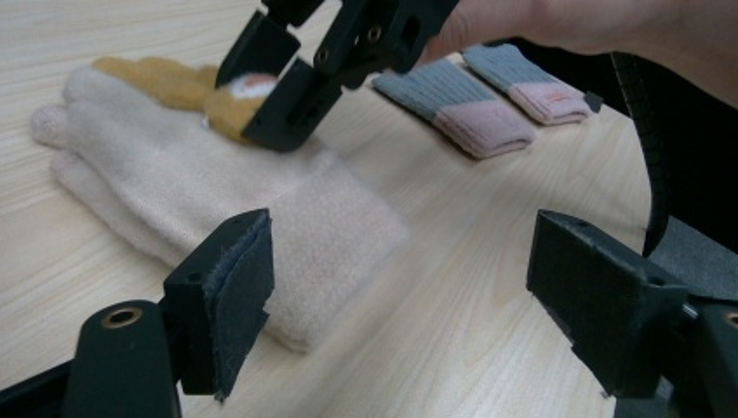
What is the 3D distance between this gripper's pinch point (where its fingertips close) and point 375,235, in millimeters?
72

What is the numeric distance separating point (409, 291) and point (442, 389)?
48mm

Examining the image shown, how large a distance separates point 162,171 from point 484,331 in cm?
16.6

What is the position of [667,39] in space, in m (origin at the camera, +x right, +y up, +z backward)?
(0.146, 0.083, -0.183)

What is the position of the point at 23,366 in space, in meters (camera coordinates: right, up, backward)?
(-0.120, -0.055, -0.130)

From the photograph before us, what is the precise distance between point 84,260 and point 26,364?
1.73 inches

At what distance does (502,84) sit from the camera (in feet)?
1.224

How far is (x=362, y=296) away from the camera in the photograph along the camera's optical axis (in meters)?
0.183

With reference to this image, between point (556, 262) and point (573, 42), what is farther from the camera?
point (573, 42)

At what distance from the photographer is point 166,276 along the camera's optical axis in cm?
16.5

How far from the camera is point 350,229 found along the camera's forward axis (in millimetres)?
180

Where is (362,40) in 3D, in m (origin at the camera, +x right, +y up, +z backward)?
(-0.002, 0.057, -0.129)

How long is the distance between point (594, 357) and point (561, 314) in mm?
12

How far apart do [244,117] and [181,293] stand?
11.2cm

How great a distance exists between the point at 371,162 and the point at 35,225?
17.7cm

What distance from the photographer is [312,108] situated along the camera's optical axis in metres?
0.154

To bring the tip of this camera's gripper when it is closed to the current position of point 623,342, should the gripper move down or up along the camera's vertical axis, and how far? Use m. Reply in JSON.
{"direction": "down", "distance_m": 0.018}

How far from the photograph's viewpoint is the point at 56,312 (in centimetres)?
14.4

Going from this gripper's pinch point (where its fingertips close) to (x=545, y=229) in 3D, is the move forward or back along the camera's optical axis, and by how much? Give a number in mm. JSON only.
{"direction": "back", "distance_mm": 19}

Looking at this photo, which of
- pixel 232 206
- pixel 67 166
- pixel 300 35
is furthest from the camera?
pixel 300 35

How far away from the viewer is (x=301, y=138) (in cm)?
16.4

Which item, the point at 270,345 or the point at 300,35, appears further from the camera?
the point at 300,35

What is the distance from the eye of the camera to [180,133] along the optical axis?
0.556 ft

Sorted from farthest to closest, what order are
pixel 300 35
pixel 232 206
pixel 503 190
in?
pixel 300 35 > pixel 503 190 > pixel 232 206

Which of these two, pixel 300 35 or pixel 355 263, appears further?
pixel 300 35

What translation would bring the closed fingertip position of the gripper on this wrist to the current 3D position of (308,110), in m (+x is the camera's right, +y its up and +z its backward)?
(-0.034, 0.047, -0.040)

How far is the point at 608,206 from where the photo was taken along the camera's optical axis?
0.293m
